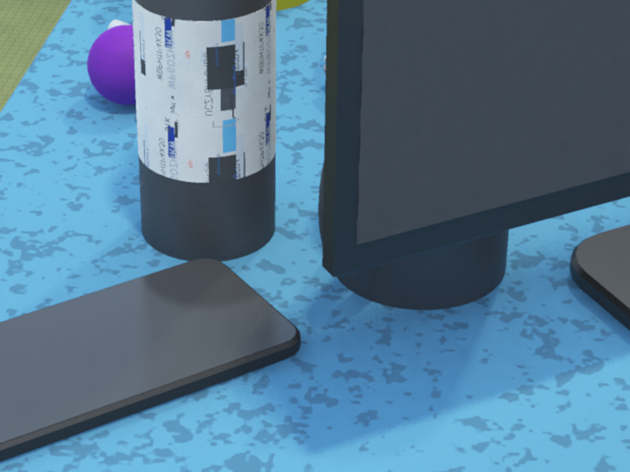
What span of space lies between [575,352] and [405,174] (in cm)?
16.1

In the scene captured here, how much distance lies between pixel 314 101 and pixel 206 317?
21.3 centimetres

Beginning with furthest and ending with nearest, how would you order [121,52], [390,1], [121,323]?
[121,52] → [121,323] → [390,1]

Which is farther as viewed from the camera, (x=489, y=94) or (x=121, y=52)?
(x=121, y=52)

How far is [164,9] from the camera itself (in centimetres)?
78.2

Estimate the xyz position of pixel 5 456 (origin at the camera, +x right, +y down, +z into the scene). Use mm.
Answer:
(-115, 82, 717)

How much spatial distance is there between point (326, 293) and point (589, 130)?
0.171 metres

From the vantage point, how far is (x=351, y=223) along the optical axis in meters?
0.660

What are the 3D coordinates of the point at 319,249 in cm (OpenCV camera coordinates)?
(0.2, 0.6, 85.1)

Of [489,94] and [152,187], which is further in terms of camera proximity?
[152,187]

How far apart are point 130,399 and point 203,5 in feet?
0.531

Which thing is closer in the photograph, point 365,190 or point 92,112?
point 365,190

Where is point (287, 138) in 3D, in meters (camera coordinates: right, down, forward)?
(-0.014, -0.048, 0.939)

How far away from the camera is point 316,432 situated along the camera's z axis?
73.7 cm

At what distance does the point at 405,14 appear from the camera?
628 mm

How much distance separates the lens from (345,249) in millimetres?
664

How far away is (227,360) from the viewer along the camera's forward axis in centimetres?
76.3

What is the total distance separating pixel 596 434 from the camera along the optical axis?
0.738 m

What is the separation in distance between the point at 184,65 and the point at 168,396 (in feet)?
0.455

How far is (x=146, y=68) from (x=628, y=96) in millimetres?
214

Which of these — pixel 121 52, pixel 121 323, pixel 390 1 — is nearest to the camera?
pixel 390 1

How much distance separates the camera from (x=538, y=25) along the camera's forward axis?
0.657 meters

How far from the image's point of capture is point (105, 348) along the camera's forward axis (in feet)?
2.521
